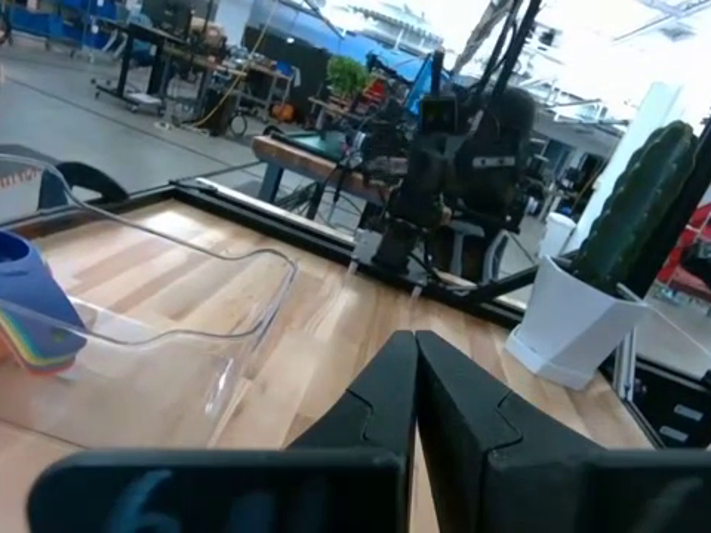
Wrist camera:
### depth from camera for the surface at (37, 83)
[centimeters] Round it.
499

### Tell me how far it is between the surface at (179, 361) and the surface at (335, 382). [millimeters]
140

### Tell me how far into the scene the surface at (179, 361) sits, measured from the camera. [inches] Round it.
16

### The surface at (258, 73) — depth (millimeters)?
5140

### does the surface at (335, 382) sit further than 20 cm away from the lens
Yep.

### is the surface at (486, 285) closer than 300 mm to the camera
Nope.

